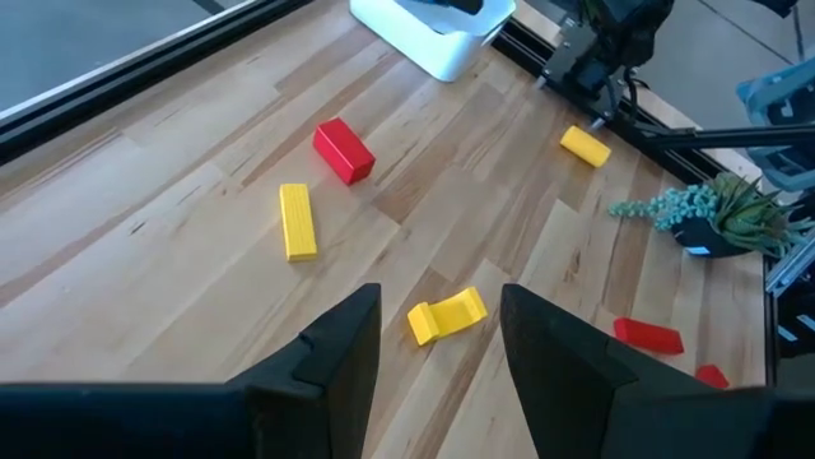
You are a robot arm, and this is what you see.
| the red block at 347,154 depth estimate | 0.402 metres |
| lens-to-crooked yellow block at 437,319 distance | 0.363 metres |
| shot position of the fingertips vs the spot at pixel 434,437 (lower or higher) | higher |
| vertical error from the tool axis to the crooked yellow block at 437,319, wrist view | down: 0.139 metres |
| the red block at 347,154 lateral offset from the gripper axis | left: 0.073 metres |
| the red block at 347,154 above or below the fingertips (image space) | above |
